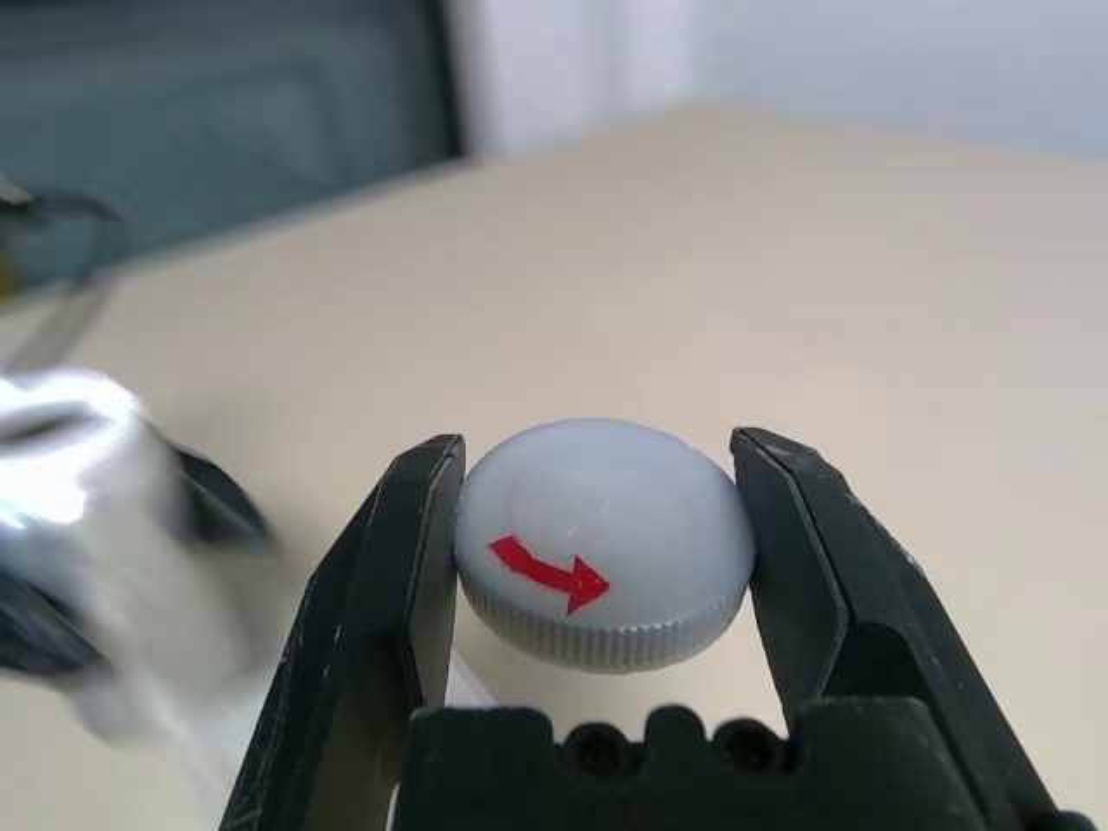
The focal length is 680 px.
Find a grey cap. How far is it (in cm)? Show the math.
Location: (605, 542)
Endpoints: (457, 521), (752, 570)
Apparent size = √((752 - 457)² + (570 - 521)²) = 299 px
Actual size ≈ 5.0 cm
Depth = focal length · actual size / apparent size = 680 · 5.0 / 299 = 11.4 cm
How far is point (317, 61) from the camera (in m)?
1.200
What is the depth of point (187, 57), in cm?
105.1
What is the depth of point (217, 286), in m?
0.695
